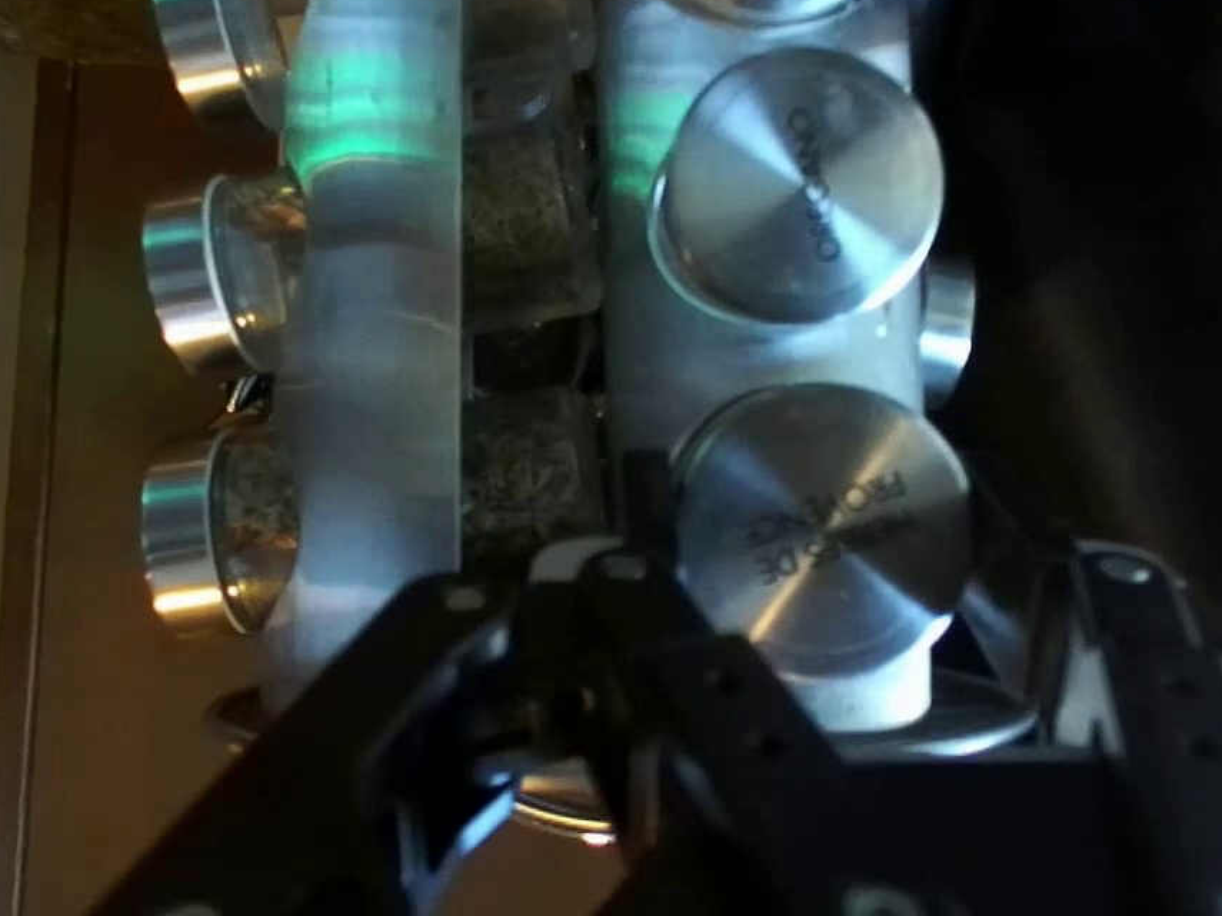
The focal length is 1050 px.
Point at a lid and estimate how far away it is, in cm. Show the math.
Pixel: (799, 182)
Edges: (660, 171), (941, 203)
Size in pixels = √((941 - 660)² + (203 - 171)²) = 283 px
Actual size ≈ 4.6 cm
Distance from the camera = focal length × actual size / size in pixels = 1050 × 4.6 / 283 = 17.1 cm
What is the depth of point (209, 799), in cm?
8.7
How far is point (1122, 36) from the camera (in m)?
0.318
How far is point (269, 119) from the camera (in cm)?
23.3
